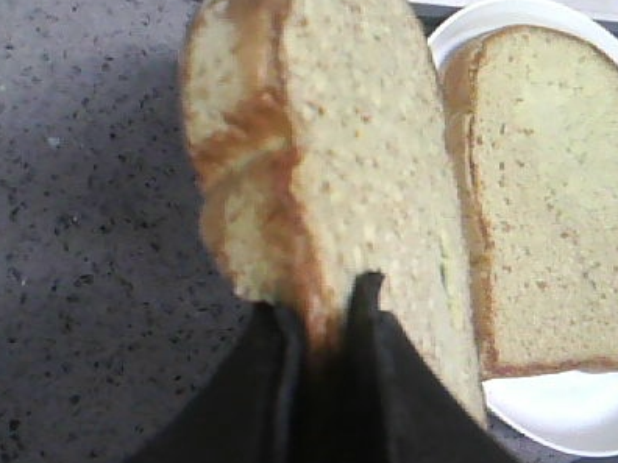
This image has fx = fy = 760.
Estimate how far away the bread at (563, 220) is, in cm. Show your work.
Physical span: about 13.8 cm
Opposite edges: (534, 27), (586, 369)
Apparent span = sqrt((586 - 534)^2 + (369 - 27)^2) = 346 px
Distance = focal length * physical span / apparent span = 760 * 13.8 / 346 = 30.3 cm
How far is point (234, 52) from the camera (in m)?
0.12
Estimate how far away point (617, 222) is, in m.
0.32
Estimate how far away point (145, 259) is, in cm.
22.9
